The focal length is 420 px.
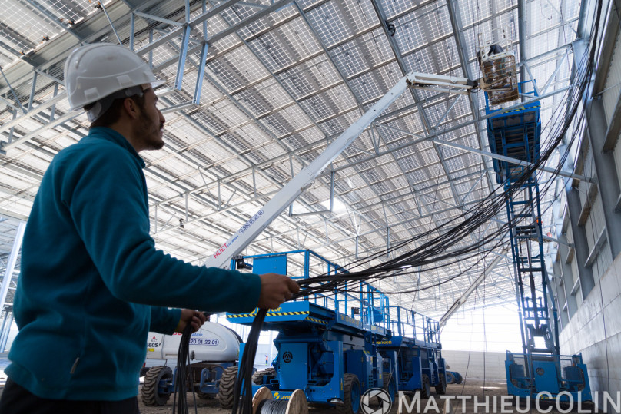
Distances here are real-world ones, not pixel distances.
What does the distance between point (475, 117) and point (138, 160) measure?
1568cm

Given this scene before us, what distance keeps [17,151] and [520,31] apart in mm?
16835

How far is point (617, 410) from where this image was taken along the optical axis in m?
8.80

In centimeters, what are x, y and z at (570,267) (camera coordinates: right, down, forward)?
(1214, 283, 1939)

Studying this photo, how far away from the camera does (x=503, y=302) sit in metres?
44.7

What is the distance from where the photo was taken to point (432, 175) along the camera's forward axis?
19374 mm

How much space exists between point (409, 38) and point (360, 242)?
15662mm

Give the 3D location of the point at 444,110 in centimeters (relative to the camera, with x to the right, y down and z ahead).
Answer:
(480, -344, 1487)

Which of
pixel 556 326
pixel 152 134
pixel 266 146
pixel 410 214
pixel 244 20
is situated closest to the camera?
pixel 152 134

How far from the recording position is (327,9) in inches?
420

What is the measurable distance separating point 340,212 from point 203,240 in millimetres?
8146

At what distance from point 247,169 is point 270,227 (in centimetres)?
703

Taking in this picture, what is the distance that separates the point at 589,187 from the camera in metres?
11.3

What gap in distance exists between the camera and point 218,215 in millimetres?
20644

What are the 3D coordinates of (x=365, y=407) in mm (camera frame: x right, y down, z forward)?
(1226, 4475, 9260)

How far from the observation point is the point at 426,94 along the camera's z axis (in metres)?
14.1

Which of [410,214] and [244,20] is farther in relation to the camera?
[410,214]

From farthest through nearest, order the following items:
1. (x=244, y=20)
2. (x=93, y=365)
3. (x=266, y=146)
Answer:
(x=266, y=146)
(x=244, y=20)
(x=93, y=365)

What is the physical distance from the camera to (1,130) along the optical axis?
461 inches

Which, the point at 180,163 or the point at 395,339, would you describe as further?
the point at 180,163

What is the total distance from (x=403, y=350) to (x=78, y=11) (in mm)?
13545

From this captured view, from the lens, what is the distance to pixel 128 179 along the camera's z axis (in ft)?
4.30
